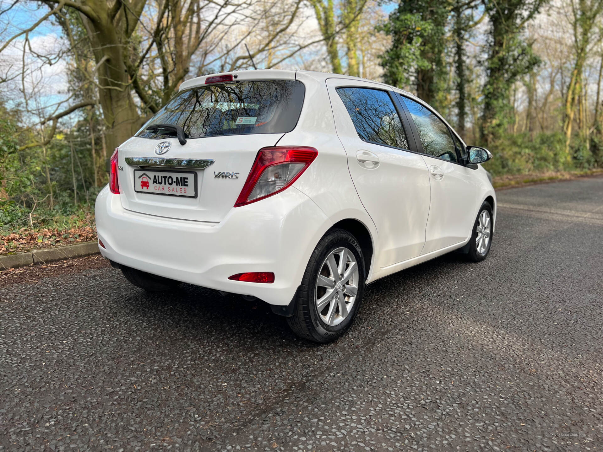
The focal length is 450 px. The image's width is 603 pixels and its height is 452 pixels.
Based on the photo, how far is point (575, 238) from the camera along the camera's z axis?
645 cm

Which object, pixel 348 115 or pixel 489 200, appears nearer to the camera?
pixel 348 115

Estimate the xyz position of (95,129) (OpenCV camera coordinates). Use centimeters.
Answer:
(-514, -241, 1117)

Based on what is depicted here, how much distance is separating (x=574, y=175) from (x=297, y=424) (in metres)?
21.9

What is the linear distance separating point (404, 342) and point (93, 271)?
3.03 m

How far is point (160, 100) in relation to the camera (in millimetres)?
10148

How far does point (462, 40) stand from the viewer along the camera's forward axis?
50.8ft

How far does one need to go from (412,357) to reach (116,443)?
66.4 inches

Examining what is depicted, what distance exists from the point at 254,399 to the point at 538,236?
227 inches

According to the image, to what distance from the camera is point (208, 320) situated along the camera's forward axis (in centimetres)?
316

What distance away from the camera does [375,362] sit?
266cm

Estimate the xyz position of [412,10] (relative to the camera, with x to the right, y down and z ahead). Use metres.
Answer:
(3.19, -6.19, 12.80)

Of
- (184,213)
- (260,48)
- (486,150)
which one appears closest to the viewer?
(184,213)

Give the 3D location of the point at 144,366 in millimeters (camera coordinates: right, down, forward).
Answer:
(-888, 794, 2527)

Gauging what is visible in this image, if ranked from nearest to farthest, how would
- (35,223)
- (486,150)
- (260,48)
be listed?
(486,150)
(35,223)
(260,48)

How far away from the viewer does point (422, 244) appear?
3.76m

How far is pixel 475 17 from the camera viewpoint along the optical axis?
15055mm

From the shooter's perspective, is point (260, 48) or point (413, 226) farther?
point (260, 48)

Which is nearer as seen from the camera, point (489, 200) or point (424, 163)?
point (424, 163)

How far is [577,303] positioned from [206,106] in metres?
3.41

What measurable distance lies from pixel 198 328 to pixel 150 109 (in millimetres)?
8478

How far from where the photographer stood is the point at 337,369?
256cm

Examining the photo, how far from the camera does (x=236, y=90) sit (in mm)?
2881
